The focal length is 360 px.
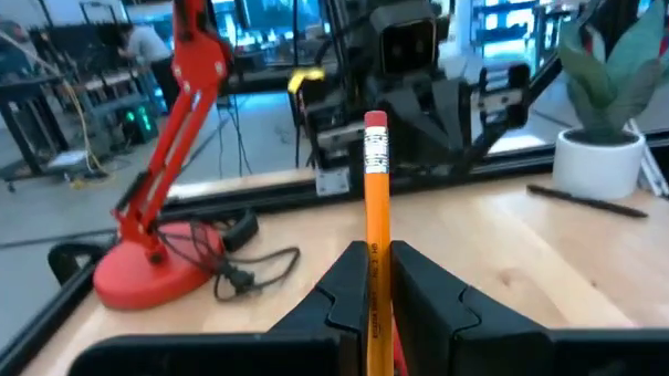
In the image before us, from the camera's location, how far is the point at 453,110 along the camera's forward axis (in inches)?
9.84

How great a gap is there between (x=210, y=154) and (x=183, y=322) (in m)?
3.368

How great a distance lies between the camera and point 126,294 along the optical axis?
0.379m

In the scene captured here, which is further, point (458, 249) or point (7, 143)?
point (7, 143)

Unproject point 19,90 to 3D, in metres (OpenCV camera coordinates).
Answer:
(-2.807, -0.871, 3.237)

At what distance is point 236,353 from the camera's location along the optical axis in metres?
0.036

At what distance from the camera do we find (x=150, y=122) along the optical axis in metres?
4.430

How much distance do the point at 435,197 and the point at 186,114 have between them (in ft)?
1.161

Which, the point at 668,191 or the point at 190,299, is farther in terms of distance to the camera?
the point at 668,191

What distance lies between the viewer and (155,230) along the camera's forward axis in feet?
1.311

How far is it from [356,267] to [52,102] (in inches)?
180.49

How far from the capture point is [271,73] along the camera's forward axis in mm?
1051

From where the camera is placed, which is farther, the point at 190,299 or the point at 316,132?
the point at 190,299

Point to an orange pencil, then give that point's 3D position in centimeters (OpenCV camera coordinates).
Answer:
(376, 198), at (1.2, 0.3, 10.3)

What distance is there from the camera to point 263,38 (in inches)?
41.81

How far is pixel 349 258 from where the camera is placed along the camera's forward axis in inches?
3.62

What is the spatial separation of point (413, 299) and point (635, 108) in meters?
0.500

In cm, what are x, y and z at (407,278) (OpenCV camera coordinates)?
(1.7, 2.1, 8.3)
